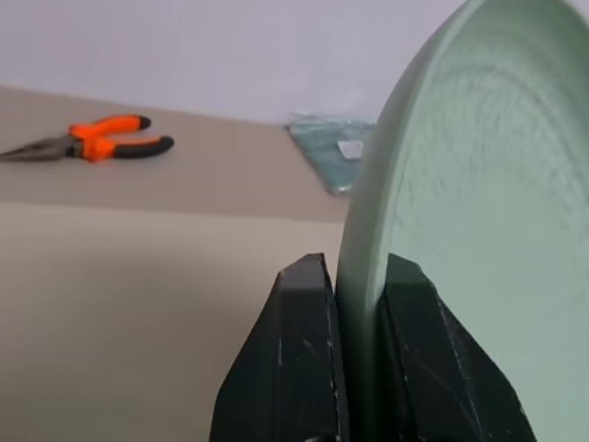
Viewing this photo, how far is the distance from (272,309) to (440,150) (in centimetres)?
7.9

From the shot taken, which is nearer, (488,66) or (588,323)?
(488,66)

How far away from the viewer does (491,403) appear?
2.50 inches

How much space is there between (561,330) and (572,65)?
0.088m

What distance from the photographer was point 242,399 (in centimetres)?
6.3

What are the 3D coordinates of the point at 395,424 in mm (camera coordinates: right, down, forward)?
(12, 24, 64)

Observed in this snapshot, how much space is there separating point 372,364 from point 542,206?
130mm

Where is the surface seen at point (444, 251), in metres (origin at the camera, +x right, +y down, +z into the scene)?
(0.037, 0.007, 0.136)

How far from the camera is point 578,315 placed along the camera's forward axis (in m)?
0.192

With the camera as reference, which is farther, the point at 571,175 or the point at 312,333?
the point at 571,175

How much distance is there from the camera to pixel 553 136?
18.4cm

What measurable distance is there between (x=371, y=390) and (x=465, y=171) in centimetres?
8.9

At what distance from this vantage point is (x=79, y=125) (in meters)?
0.466

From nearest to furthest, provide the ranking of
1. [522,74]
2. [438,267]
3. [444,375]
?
[444,375], [438,267], [522,74]

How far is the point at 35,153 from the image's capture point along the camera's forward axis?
42.7 cm

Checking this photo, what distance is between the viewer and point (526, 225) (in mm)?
172

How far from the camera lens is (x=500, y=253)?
159mm
